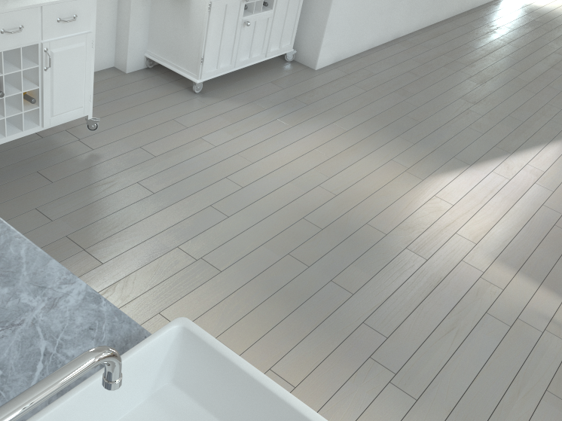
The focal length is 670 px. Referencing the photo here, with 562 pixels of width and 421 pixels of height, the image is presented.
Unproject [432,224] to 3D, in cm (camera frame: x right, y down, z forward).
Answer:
(86, 8, 385)

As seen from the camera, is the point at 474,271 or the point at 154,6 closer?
the point at 474,271

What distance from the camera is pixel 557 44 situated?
7.26 m

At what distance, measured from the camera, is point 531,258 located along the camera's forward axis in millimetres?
3763

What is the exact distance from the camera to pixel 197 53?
14.6ft

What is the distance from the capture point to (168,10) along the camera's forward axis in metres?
4.48

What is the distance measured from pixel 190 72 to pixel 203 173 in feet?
3.49

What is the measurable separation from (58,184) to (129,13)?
154 cm

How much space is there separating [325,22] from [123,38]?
1.58 metres

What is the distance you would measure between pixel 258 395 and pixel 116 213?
2186 millimetres

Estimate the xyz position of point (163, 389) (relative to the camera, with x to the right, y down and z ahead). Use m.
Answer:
(-0.26, 0.39, 1.44)

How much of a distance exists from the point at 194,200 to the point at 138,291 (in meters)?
0.79

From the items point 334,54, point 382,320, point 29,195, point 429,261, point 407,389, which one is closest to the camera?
point 407,389

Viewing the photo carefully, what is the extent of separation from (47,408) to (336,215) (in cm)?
268

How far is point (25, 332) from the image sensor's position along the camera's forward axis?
4.51ft

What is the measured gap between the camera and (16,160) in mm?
3548

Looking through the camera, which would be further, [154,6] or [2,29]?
[154,6]

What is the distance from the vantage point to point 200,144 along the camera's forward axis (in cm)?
407

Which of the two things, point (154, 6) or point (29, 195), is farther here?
point (154, 6)

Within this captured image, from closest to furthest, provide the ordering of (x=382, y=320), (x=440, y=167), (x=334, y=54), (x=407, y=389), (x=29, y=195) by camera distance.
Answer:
(x=407, y=389), (x=382, y=320), (x=29, y=195), (x=440, y=167), (x=334, y=54)

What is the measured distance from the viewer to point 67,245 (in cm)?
307

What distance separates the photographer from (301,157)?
4.18m

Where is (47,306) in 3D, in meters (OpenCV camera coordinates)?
(-0.51, 0.21, 1.45)
